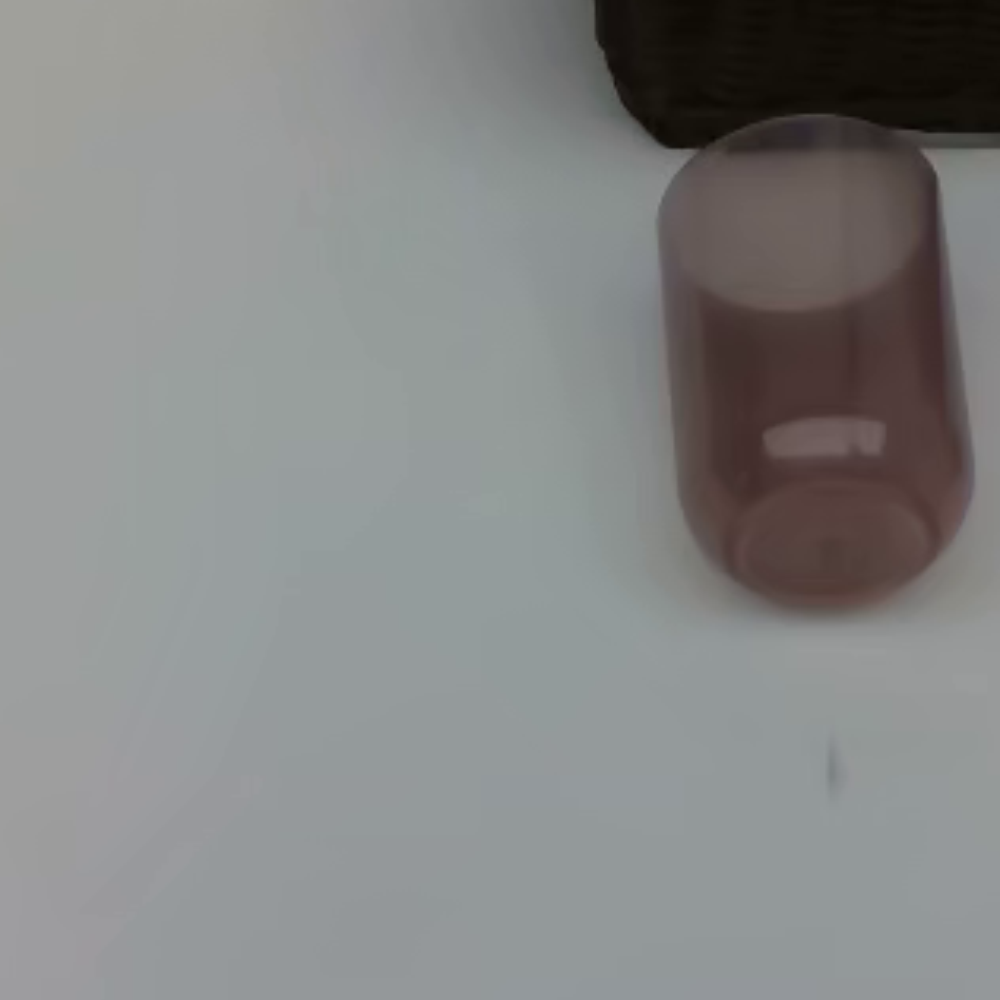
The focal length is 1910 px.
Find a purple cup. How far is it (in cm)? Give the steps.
Position in the image: (805, 365)
Opposite edges: (790, 117), (838, 609)
Size in the image = √((838 - 790)² + (609 - 117)²) = 494 px
Real size ≈ 11.2 cm
Distance from the camera = focal length · real size / size in the image = 1910 · 11.2 / 494 = 43.3 cm
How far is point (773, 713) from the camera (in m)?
0.408
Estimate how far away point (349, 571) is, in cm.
43.3
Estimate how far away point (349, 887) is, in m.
0.385
